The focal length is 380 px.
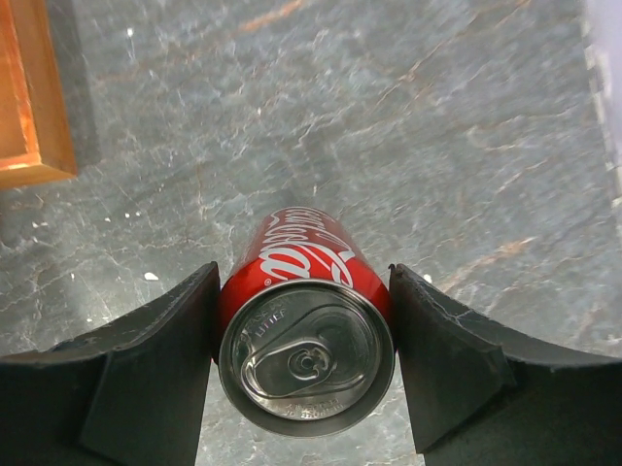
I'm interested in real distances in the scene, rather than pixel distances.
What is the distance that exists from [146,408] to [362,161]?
246mm

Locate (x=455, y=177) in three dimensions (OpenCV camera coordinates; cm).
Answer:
(11.6, -4.6, 30.3)

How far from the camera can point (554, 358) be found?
0.205ft

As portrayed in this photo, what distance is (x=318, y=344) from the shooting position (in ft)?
0.37

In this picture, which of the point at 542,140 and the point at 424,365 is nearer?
the point at 424,365

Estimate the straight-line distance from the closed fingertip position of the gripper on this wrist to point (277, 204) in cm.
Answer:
14.0

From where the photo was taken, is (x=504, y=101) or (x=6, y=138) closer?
(x=6, y=138)

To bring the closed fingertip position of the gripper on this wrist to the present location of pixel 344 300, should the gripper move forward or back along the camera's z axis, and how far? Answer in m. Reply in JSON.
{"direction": "back", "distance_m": 0.038}

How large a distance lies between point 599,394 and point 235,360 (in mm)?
90

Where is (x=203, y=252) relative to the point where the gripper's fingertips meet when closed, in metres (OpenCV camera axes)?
(-0.075, -0.003, 0.124)

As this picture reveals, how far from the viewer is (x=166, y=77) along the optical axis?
0.893 ft

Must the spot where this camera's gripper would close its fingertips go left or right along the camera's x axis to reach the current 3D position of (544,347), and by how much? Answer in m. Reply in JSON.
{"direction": "right", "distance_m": 0.048}

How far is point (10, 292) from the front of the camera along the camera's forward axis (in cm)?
25.4

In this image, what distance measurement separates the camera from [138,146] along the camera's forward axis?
0.881 ft

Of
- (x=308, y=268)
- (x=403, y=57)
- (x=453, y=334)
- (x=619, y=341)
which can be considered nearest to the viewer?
(x=453, y=334)

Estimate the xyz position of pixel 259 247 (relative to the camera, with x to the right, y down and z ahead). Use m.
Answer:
(-0.018, 0.005, 0.136)

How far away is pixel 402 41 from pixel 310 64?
3.07 inches

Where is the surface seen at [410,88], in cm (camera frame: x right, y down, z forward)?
(7.9, -11.5, 29.9)

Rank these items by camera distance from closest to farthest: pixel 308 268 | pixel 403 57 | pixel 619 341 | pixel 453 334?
pixel 453 334 → pixel 308 268 → pixel 403 57 → pixel 619 341

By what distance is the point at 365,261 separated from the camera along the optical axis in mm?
131

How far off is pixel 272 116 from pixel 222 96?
0.04 meters

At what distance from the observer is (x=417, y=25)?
0.30 meters

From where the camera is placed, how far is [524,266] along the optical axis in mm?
311

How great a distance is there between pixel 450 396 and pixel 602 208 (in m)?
0.33

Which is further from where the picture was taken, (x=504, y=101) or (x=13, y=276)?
(x=504, y=101)

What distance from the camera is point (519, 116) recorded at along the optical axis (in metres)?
0.31

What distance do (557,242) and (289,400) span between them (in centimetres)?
29.7
